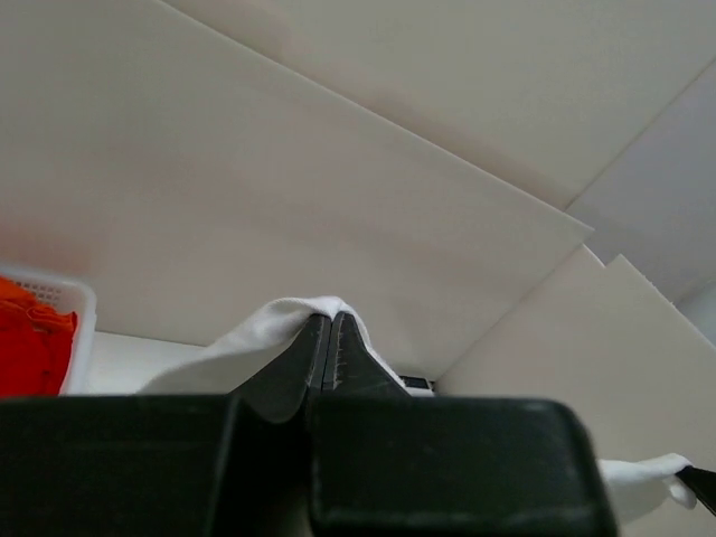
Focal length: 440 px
Of the spot at pixel x=575, y=165 and the spot at pixel x=694, y=455, which is a longer way from the camera?
Answer: The spot at pixel x=575, y=165.
Which is closest to the camera between the spot at pixel x=524, y=354 and the spot at pixel x=49, y=347?
Answer: The spot at pixel x=49, y=347.
Tell me how far into the scene the spot at pixel x=134, y=138 sits, measured from the camera.
Answer: 0.567 meters.
Let me know the depth of the spot at pixel x=583, y=53.
Answer: 0.664 meters.
For the log: distance between the spot at pixel x=583, y=53 and the spot at pixel x=49, y=347?
Answer: 0.898 meters.
Estimate depth: the spot at pixel x=422, y=191.
Answer: 0.736 meters.
What is the Euclidean distance between the spot at pixel x=694, y=455 and the spot at pixel x=134, y=138?
Answer: 0.942 meters.
Compute the norm of the vector from the spot at pixel x=575, y=165 to the spot at pixel x=524, y=354.
Answer: 0.419 meters.
